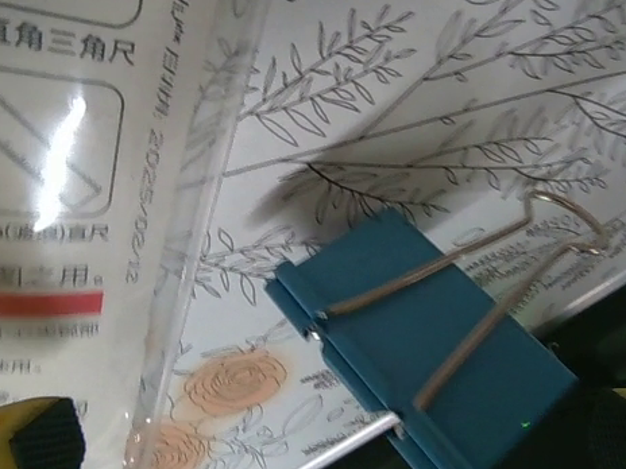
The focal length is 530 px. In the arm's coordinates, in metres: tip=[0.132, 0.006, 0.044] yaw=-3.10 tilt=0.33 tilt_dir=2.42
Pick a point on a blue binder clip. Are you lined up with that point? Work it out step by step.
Blue binder clip: pixel (435, 367)
Spot straight below the gripper: (331, 400)
Gap right in the image ≈ 0.018 m
Gap up in the image ≈ 0.007 m
Image right, in the arm's axes = (cos(yaw), sin(yaw)) = (cos(-3.10), sin(-3.10)) = (-0.999, -0.042)
Image up, in the arm's axes = (-sin(yaw), cos(yaw)) = (0.042, -0.999)
Move = gap right · image right + gap up · image up = 0.018 · (-0.999, -0.042) + 0.007 · (0.042, -0.999) = (-0.018, -0.008) m
New position = tip + move = (0.132, 0.006) + (-0.018, -0.008) = (0.114, -0.002) m
Length of the move = √((-0.018)² + (-0.008)²) = 0.01970 m
Lined up (within 0.02 m)? 0.01970 < 0.02, so yes
